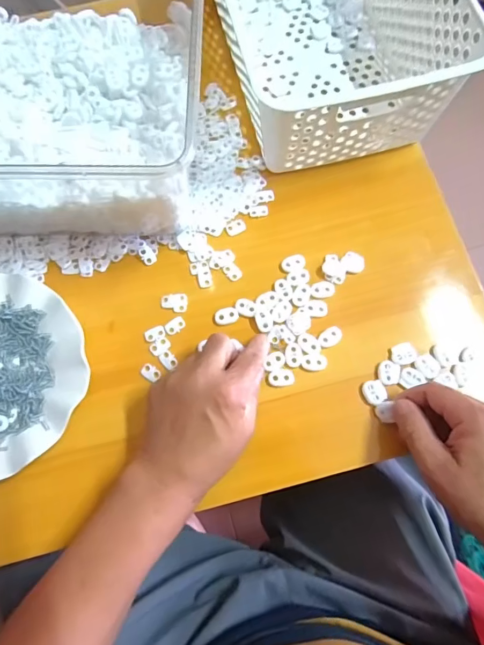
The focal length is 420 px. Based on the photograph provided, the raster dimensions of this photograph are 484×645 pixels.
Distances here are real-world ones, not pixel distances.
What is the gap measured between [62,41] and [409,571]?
2.097ft

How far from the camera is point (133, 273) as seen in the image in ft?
1.37

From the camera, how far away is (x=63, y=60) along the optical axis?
431 mm

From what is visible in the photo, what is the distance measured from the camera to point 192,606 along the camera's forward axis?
1.396ft

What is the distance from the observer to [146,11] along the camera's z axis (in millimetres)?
507

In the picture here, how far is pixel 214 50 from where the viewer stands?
0.49 metres

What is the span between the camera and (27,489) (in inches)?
14.00

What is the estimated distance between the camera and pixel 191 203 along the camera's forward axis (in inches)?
16.79

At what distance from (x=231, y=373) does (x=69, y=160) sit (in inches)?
9.33

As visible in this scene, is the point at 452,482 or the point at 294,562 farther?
the point at 294,562

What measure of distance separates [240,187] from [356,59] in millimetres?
214

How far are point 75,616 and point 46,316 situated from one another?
0.788 ft

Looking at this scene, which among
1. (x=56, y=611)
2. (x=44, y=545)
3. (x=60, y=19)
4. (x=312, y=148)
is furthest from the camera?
(x=60, y=19)

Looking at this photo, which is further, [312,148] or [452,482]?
[312,148]

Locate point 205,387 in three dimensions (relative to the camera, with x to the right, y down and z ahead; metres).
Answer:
(-0.027, 0.048, 0.315)

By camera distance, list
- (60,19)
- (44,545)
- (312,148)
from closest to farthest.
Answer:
(44,545) → (312,148) → (60,19)

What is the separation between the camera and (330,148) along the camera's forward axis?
0.41m

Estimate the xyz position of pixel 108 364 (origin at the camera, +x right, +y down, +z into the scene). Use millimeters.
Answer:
(-127, 40, 400)

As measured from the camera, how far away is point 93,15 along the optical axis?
17.93 inches

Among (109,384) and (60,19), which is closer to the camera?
(109,384)

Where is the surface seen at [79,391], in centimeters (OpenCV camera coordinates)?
(-14.2, 6.1, 36.9)

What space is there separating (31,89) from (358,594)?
60.5 cm

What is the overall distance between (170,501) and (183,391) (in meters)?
0.08
